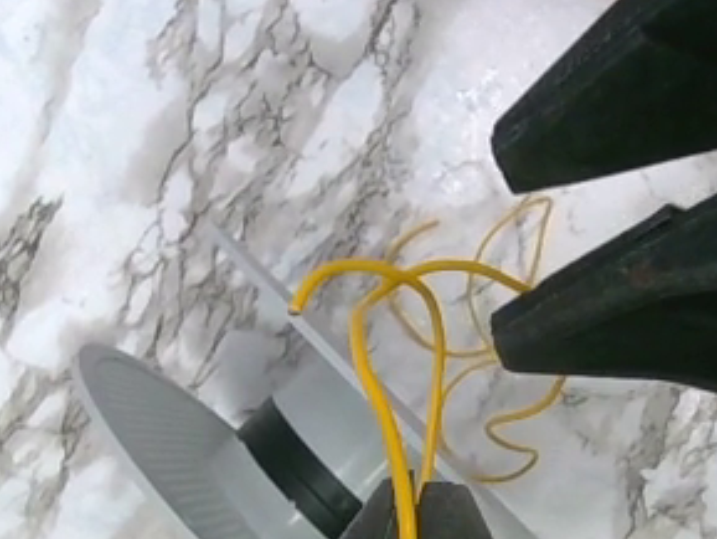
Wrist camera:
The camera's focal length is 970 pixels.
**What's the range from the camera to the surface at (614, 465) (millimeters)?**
The depth is 454 mm.

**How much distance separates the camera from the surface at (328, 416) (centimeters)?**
The depth is 33.1 cm.

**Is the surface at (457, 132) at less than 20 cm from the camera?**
no

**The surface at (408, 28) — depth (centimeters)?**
Somewhere near 48.8 cm.

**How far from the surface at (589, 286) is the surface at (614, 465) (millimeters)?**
337 mm or so.

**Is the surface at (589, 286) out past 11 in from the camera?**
no

